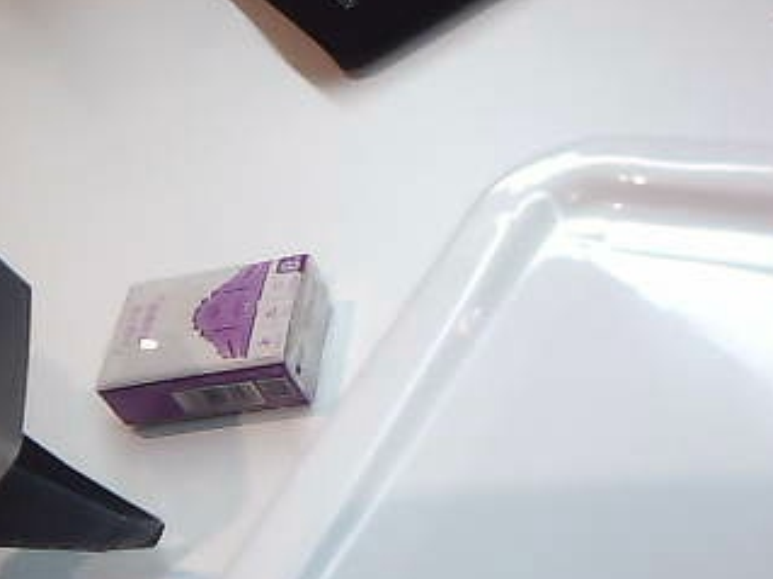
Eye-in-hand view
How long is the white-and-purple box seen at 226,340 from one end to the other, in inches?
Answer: 3.2
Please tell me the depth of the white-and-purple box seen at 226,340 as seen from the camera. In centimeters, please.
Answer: 37.9
